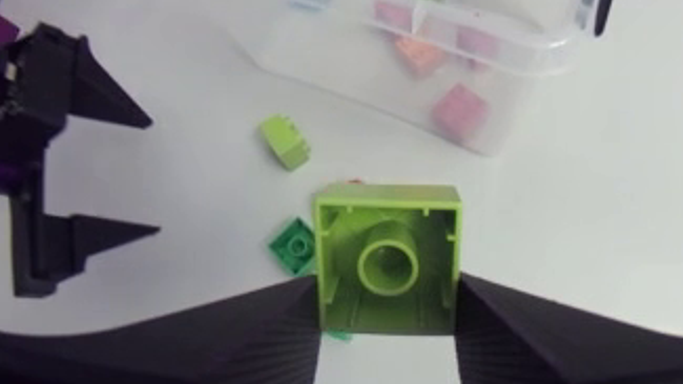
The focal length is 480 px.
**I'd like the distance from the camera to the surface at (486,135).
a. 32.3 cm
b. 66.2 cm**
a

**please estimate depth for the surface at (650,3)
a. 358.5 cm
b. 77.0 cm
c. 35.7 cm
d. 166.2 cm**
c

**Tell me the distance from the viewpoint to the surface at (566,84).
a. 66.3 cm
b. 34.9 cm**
b

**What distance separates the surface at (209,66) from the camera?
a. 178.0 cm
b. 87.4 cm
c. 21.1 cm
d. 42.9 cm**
d

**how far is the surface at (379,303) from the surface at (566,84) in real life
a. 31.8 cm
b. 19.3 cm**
a

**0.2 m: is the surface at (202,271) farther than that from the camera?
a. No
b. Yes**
b

